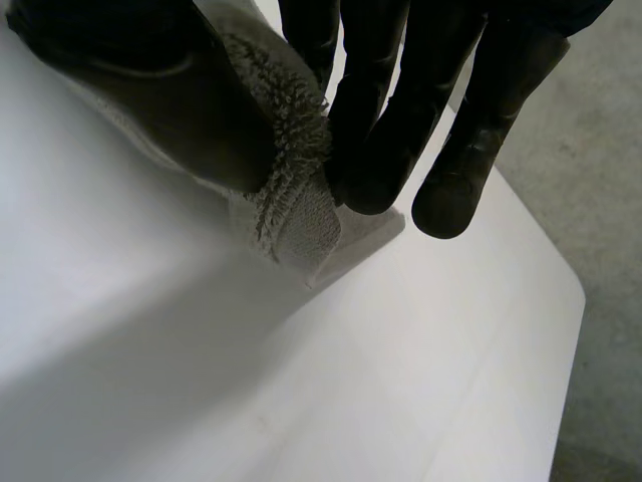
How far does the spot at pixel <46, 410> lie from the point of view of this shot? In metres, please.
0.201 m
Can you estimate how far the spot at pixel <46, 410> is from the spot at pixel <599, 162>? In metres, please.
0.765 m
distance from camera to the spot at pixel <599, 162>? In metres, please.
0.633 m
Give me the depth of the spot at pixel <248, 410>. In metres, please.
0.256 m
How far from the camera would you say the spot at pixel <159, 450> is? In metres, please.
0.220 m
